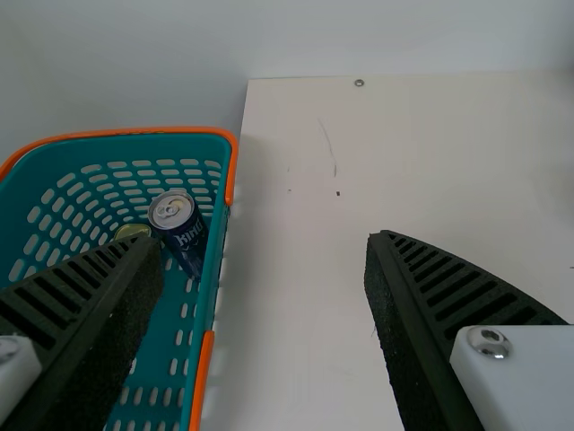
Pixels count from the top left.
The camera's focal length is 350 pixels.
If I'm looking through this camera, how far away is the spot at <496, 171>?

The distance from the camera to the spot at <496, 171> comes out to 16.6 inches.

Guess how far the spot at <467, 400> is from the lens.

The camera is separated from the spot at <467, 400> by 2.5 inches.

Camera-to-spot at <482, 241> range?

From the lens, the spot at <482, 241> is about 14.7 inches away.

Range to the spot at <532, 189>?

From the look of it, the spot at <532, 189> is 15.9 inches from the camera.

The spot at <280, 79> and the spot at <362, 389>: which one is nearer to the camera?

Of the spot at <280, 79> and the spot at <362, 389>, the lower depth value goes to the spot at <362, 389>.

